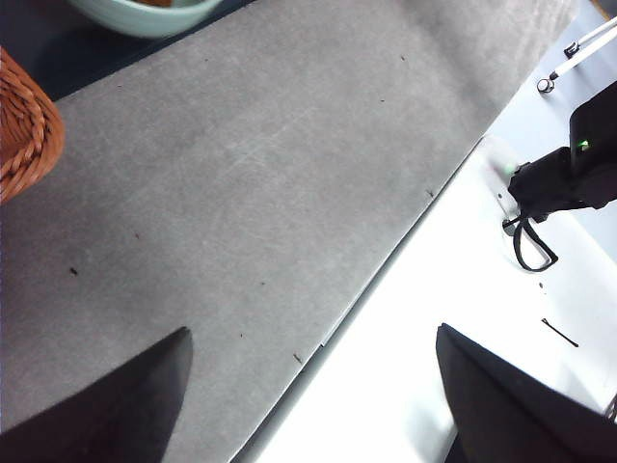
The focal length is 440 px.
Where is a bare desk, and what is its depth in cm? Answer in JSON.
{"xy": [251, 194], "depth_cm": 34.2}
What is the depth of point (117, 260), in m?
0.281
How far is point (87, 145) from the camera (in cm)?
29.5
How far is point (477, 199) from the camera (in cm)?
46.9
